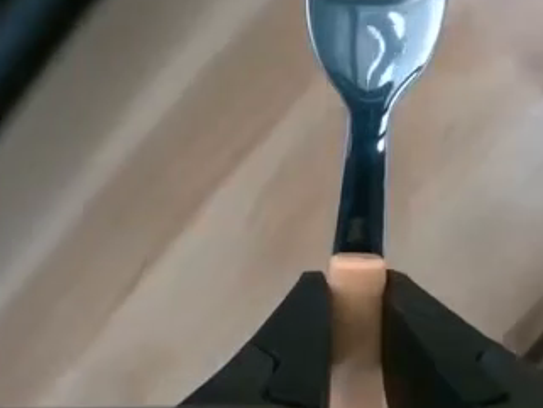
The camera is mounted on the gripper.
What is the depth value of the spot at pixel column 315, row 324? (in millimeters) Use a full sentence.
In this image, the depth of the spot at pixel column 315, row 324 is roughly 81 mm.
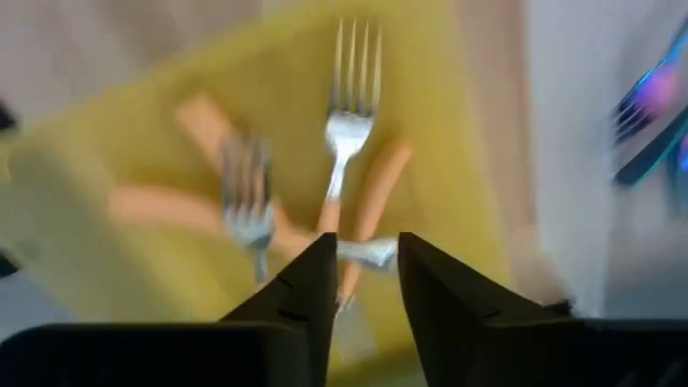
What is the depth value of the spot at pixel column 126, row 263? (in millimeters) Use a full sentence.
In this image, the depth of the spot at pixel column 126, row 263 is roughly 214 mm.
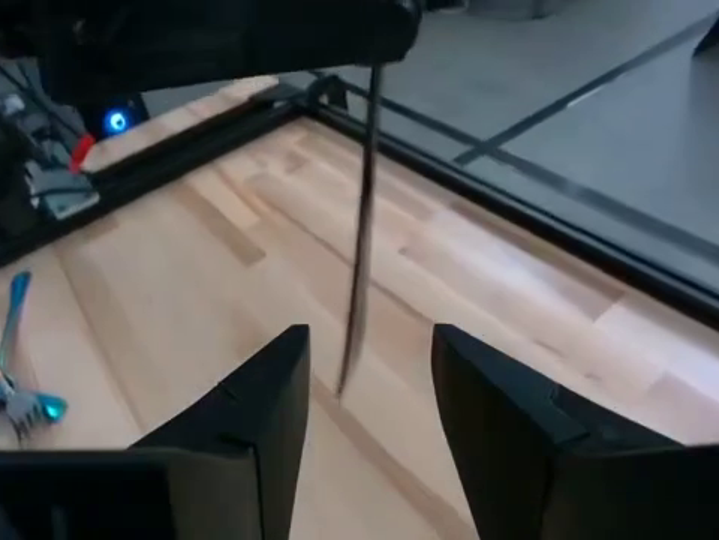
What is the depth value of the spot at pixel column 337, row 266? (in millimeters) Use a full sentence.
In this image, the depth of the spot at pixel column 337, row 266 is roughly 440 mm.
